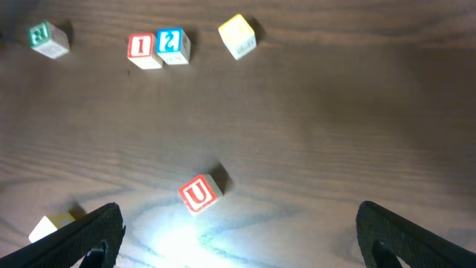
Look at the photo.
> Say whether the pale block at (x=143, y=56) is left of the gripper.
yes
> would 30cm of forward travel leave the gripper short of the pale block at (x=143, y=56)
no
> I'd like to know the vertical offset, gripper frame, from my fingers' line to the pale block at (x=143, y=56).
3.7cm up
